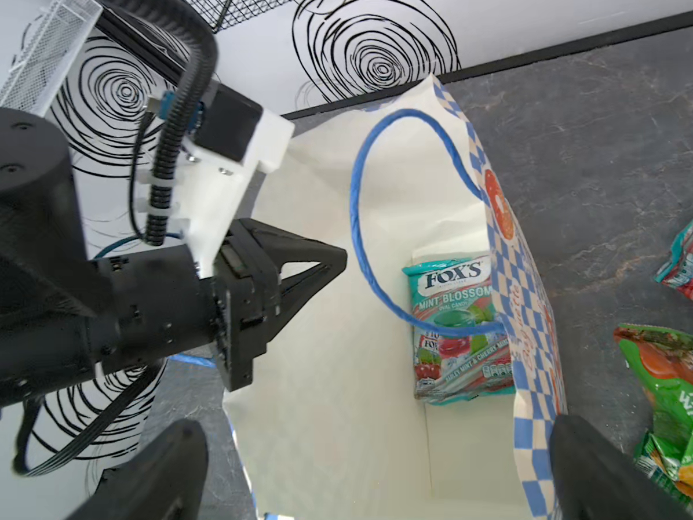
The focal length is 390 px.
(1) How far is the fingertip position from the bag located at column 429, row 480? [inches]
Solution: 15.9 inches
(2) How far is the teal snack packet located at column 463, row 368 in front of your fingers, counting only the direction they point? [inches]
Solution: 9.9 inches
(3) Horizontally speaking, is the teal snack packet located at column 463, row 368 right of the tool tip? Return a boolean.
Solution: true
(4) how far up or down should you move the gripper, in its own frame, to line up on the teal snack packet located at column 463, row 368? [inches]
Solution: 10.0 inches down
